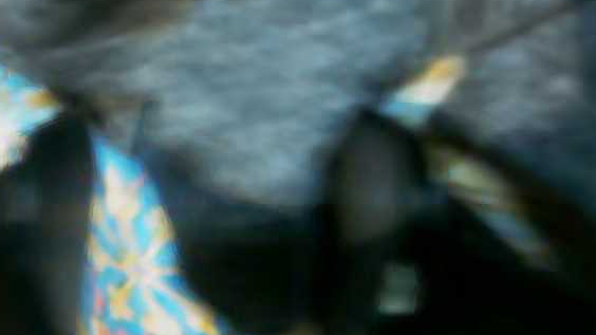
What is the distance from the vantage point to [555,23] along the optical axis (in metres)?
0.08

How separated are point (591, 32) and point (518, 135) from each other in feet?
0.05

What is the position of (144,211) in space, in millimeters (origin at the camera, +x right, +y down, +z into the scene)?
(-41, 12, 149)

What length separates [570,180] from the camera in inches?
3.44

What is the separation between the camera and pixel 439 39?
0.09 metres

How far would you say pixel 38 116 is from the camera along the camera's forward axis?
15.4 centimetres

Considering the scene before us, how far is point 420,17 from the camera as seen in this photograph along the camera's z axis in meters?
0.09

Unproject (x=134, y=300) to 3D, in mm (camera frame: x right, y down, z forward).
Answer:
(-50, 41, 170)

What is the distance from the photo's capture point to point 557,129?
0.09 metres

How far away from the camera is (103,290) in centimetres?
17.6

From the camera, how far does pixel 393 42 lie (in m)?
0.09

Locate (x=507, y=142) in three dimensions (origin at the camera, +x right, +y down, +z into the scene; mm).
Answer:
(31, -4, 90)

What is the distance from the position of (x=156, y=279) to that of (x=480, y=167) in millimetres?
99

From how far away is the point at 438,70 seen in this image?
91 millimetres
